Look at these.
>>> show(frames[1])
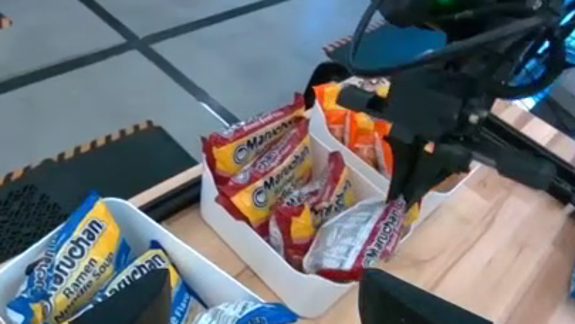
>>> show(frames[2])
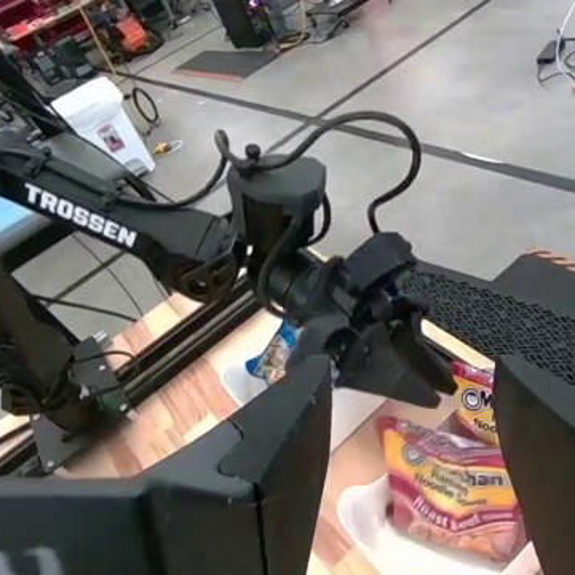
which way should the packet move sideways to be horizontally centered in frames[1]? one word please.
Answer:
right
